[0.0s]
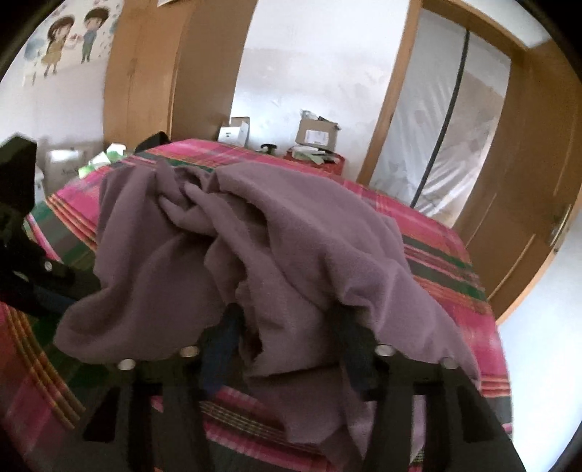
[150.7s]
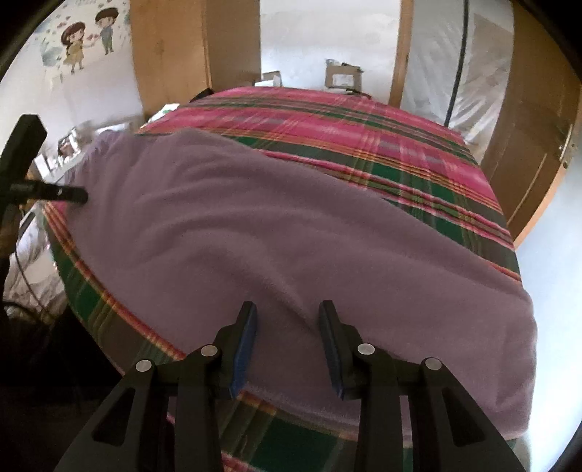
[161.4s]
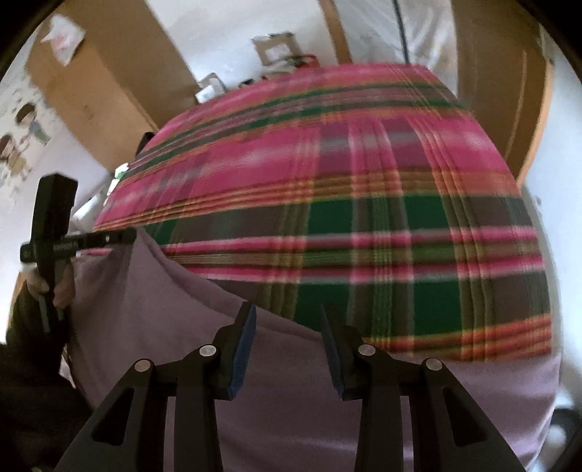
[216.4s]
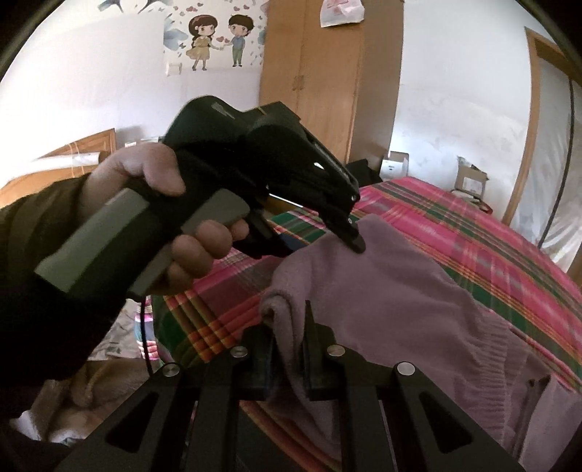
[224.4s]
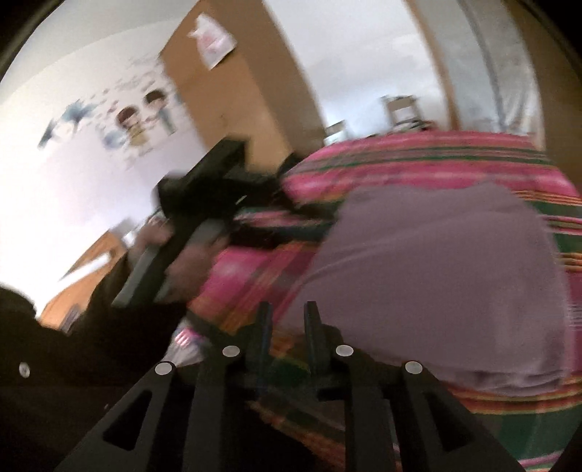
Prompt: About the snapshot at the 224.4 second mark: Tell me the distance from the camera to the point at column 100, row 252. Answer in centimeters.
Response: The camera is 110.9 centimeters from the point at column 100, row 252.

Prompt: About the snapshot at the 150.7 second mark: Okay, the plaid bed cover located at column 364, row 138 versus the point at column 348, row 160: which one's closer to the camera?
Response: Closer: the point at column 348, row 160

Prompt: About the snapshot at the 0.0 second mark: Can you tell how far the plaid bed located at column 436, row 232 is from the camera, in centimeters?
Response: Roughly 40.2 centimeters.

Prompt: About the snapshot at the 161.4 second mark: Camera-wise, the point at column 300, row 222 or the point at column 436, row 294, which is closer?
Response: That's the point at column 436, row 294.

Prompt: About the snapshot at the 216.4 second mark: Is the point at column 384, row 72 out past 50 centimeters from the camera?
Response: Yes

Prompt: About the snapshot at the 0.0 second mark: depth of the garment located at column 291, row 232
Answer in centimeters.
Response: Around 11.7 centimeters.

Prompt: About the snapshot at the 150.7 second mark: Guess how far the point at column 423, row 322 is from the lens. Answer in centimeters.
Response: Maybe 11.6 centimeters.

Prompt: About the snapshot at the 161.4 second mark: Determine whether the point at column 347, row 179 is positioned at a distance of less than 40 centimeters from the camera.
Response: Yes

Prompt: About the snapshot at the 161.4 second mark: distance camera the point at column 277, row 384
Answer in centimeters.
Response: Maybe 12.2 centimeters.

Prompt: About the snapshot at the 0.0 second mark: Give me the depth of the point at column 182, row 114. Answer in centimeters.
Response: Its depth is about 94.5 centimeters.

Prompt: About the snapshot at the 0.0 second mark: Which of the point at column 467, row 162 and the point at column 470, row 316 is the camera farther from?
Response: The point at column 467, row 162 is the farther one.

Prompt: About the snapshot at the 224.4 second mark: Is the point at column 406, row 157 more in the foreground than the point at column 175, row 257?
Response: No

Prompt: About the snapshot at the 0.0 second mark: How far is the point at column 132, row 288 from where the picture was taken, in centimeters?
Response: The point at column 132, row 288 sits about 13.3 centimeters away.

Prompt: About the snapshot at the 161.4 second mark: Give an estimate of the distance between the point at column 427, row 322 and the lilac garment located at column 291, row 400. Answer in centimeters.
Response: Estimated: 9.8 centimeters.

